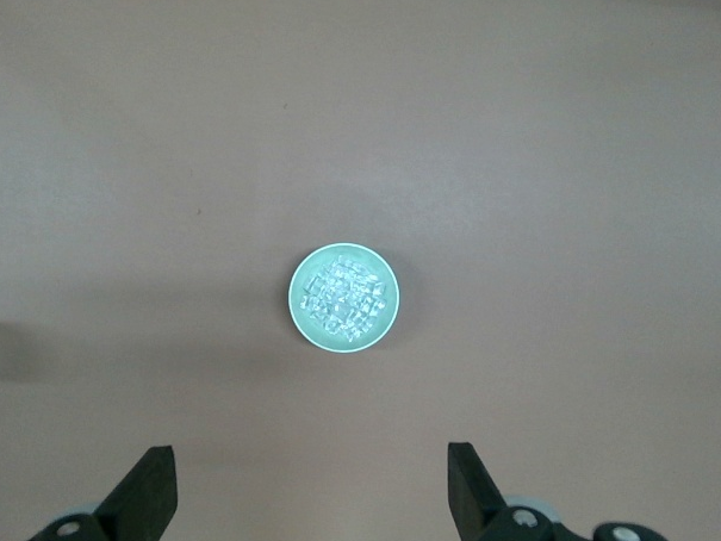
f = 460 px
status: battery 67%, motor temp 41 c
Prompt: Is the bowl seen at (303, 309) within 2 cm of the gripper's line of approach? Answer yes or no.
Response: no

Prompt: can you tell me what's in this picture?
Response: a small pale mint-green bowl full of clear, shiny cube-like pieces sits on a plain beige-grey surface, with two dark gripper fingers at the bottom edge.

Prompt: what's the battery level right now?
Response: the battery is at 67%.

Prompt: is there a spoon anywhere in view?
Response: no, there's no spoon in view.

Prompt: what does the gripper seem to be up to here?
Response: it looks like it's hovering over the surface, maybe about to pick up the round dish or something in it.

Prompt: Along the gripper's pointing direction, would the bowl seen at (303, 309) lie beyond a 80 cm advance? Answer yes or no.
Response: no

